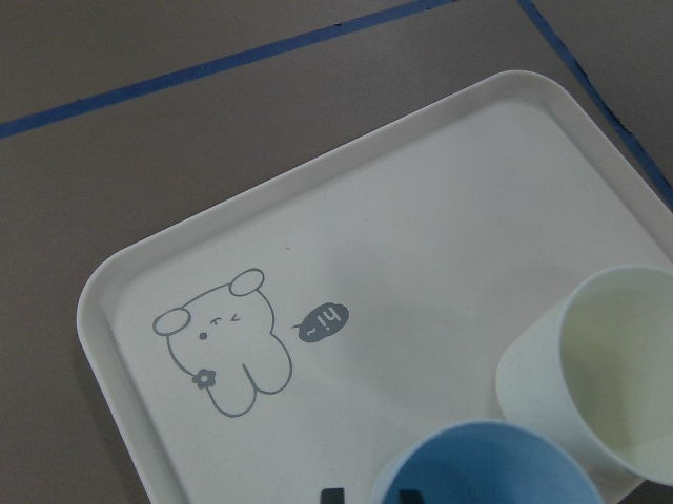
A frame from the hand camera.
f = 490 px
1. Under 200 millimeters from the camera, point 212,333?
nope
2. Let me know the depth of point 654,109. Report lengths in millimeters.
322 millimeters
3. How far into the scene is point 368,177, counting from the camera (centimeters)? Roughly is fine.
28 centimeters
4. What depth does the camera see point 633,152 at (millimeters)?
308 millimeters
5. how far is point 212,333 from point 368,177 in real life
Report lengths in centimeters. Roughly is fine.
12 centimeters
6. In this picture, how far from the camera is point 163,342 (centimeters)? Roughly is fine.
24 centimeters
